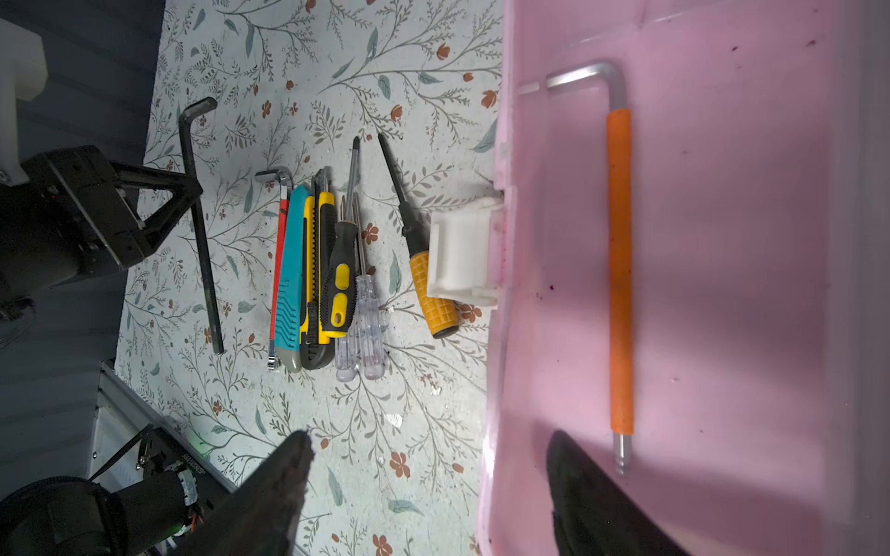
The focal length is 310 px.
Judging sizes from this photo as if everything were the same distance away, would you overestimate or underestimate the size of the white latch located at (462, 251) relative to the yellow-black utility knife located at (316, 269)? overestimate
If the photo were rotated 90 degrees counterclockwise, would the yellow-black utility knife located at (316, 269) appear below or above the orange-sleeved hex key located at (619, 269)? below
Suppose someone insists the yellow-black utility knife located at (316, 269) is not closer to the camera than the orange-sleeved hex key located at (619, 269). Are they right or wrong? right
In the camera image, which way does the gripper travel when it goes straight from the white latch located at (462, 251) over to the yellow-black utility knife located at (316, 269): left or right? left
